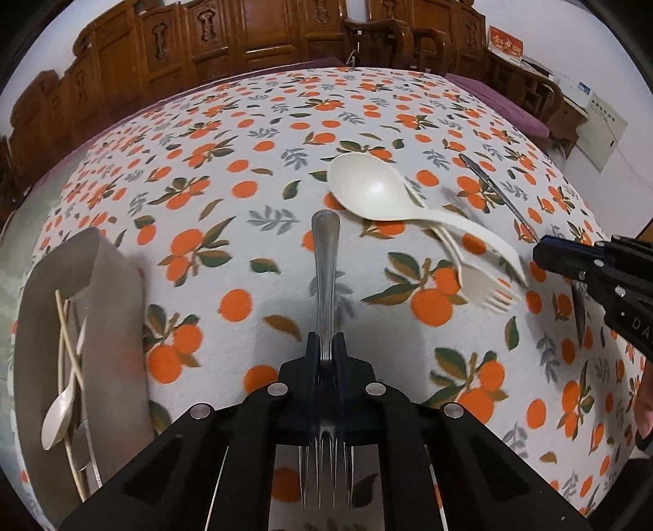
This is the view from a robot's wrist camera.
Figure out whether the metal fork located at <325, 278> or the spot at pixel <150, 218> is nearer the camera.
metal fork located at <325, 278>

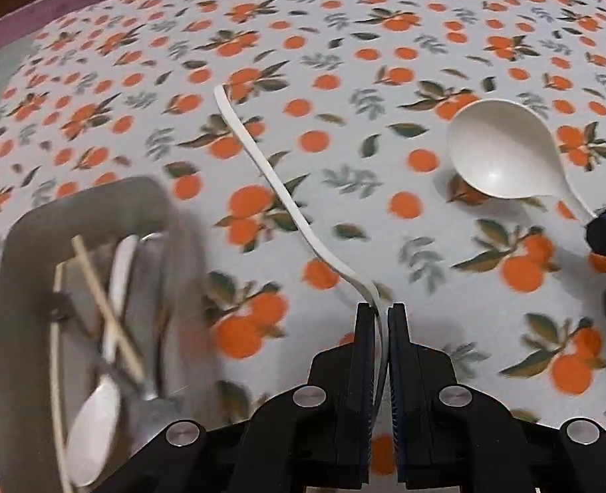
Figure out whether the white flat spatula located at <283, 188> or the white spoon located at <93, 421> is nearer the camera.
white spoon

